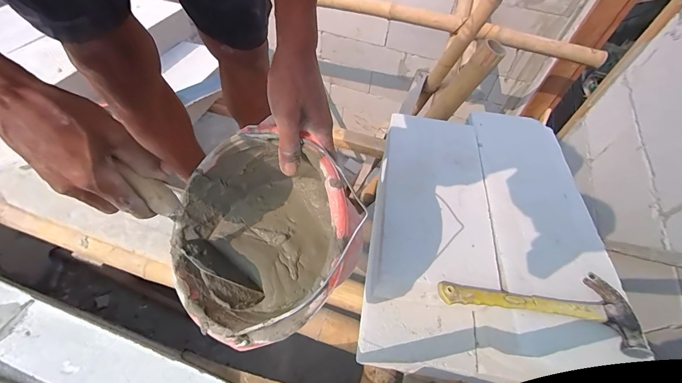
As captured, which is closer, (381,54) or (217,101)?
(217,101)

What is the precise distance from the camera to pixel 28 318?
567 mm

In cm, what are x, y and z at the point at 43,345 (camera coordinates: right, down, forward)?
(-49.7, 25.9, 54.3)

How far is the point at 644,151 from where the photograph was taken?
0.925m

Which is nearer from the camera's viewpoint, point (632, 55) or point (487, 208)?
point (487, 208)

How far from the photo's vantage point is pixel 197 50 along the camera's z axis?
1.144 metres

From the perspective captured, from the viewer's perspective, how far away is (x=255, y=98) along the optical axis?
54.8 cm

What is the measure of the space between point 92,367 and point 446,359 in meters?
0.586

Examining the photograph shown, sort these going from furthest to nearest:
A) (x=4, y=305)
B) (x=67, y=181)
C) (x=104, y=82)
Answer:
(x=4, y=305) > (x=104, y=82) > (x=67, y=181)

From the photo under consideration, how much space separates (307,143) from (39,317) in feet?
1.995

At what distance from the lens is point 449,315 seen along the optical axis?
590mm

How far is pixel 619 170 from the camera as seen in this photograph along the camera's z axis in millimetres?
991

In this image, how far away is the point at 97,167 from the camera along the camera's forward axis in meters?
0.279

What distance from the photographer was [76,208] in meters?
0.748

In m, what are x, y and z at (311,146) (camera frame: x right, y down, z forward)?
(-0.031, -0.047, 0.339)

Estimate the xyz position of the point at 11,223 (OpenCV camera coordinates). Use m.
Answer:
(-0.774, 0.075, 0.763)

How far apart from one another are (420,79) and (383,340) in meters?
0.917

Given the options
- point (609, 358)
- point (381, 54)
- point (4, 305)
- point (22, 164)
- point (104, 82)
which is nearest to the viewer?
point (104, 82)

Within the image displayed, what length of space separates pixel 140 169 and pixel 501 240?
0.557 meters

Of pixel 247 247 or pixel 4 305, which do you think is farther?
pixel 4 305

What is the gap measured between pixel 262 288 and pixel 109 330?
1.213 feet

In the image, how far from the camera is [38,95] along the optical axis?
9.89 inches

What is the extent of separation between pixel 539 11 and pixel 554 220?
1539 mm
